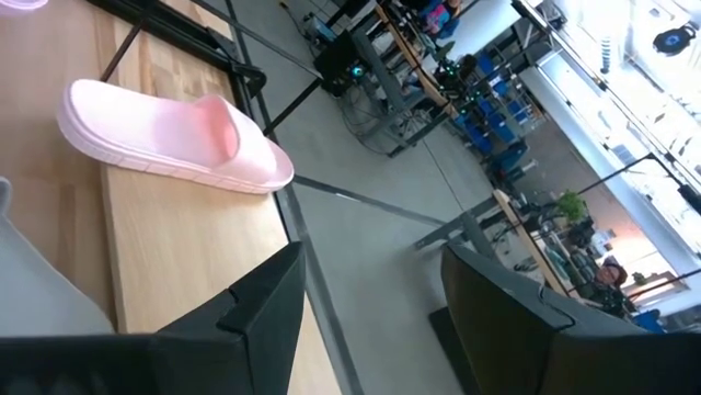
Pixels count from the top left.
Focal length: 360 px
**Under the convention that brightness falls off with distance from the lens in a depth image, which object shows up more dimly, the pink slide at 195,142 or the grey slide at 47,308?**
the pink slide

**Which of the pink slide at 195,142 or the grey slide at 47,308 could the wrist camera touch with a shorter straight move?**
the grey slide

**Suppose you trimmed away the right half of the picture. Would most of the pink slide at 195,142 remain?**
yes

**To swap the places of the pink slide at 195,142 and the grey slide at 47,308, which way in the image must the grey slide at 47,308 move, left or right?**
right

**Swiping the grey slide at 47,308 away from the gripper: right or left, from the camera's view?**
left

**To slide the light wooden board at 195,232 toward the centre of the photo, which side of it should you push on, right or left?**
left

